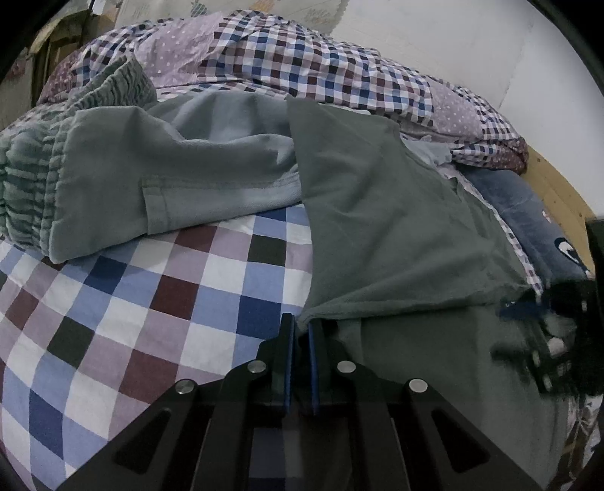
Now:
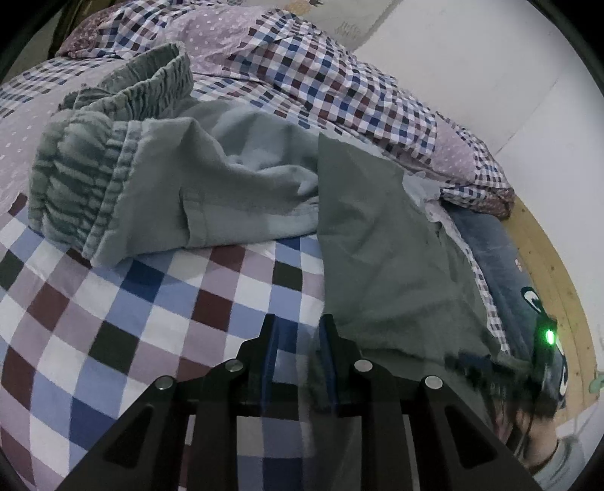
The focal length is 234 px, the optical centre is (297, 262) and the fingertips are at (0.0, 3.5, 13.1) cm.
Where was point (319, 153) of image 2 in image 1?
[289, 114]
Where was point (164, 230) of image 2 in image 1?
[124, 220]
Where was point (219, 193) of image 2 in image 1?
[183, 175]
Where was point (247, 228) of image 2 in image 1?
[217, 205]
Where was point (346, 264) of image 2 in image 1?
[337, 225]
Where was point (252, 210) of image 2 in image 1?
[224, 187]
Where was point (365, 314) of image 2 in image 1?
[372, 280]
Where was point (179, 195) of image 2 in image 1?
[138, 184]
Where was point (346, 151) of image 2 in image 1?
[319, 108]
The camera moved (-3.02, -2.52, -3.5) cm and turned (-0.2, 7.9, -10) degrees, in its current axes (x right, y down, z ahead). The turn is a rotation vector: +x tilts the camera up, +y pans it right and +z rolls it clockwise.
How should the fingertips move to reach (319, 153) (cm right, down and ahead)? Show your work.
Same point in image 1: (289, 114)
Lens distortion: too large to triangulate
Depth ≈ 21.7 cm
Right of the camera ≈ 2.2 cm
Down from the camera ≈ -11.0 cm
Offset = (right, down, depth) − fingertips = (2.2, -11.0, 21.7) − (0.0, 3.5, 13.1) = (2.2, -14.5, 8.6) cm
Between the fingers? no
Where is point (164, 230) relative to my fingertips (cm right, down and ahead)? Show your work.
Same point in image 1: (124, 220)
Lens distortion: too large to triangulate
Depth ≈ 13.4 cm
Right of the camera ≈ -8.7 cm
Down from the camera ≈ -2.1 cm
Offset = (right, down, depth) − fingertips = (-8.7, -2.1, 13.4) − (0.0, 3.5, 13.1) = (-8.7, -5.6, 0.3) cm
Between the fingers? no
